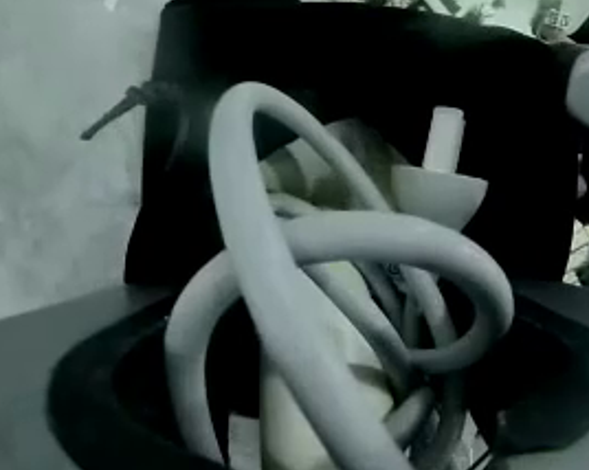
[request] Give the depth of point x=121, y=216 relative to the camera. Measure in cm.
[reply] Looks like 13.4 cm.
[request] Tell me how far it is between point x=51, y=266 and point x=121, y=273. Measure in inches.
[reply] Roughly 1.0 in.
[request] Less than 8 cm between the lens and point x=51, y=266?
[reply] No
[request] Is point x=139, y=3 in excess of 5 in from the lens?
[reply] Yes
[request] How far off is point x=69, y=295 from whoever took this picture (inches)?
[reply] The depth is 4.5 in.
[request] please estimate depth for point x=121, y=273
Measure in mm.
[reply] It's roughly 128 mm from the lens.
